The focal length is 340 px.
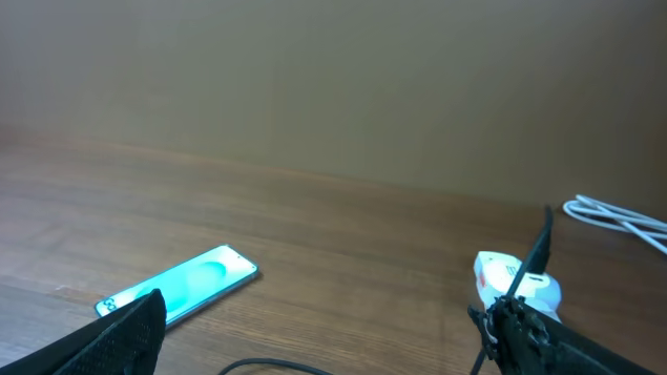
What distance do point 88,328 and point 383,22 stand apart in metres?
0.549

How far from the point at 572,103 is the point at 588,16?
0.397ft

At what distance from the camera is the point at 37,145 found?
64.2 cm

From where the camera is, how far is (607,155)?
1.796 feet

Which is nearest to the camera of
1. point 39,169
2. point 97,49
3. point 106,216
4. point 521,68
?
point 106,216

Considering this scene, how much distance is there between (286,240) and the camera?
0.441 metres

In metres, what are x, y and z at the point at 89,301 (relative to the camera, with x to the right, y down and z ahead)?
(-0.233, 0.109, 0.319)

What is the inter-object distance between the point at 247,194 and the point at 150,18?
354 millimetres

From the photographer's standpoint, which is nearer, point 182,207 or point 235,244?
point 235,244

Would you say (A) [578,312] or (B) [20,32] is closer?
(A) [578,312]

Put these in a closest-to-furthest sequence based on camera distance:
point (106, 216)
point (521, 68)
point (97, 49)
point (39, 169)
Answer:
point (106, 216) < point (521, 68) < point (39, 169) < point (97, 49)

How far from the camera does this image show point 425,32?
0.518 m

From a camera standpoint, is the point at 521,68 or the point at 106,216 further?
the point at 521,68

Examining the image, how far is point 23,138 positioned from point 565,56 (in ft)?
3.220

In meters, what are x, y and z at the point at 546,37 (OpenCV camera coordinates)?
(0.310, -0.219, 0.494)

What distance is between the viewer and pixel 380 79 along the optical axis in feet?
1.832

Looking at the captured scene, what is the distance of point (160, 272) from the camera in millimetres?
356

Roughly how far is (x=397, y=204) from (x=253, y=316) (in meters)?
0.312

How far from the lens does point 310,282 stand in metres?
0.376

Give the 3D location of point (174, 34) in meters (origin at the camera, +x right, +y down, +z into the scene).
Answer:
(-0.275, -0.266, 0.582)

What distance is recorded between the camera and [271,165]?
2.152ft

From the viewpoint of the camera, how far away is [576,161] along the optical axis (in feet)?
1.834

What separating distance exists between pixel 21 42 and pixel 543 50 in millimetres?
919
